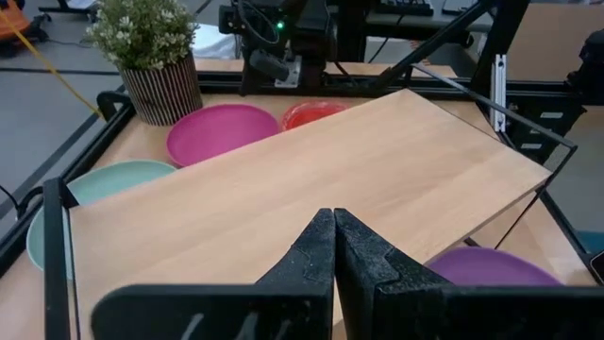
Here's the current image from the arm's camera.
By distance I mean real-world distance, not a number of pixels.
Please estimate how far point (444, 252) lies from point (80, 119).
Answer: 2.544 m
Quick one: depth of point (42, 167)?
Answer: 1.754 m
What's the range from the camera to point (176, 220)?
Answer: 0.247 m
Camera-to-point (444, 252) range?
Answer: 0.235 m
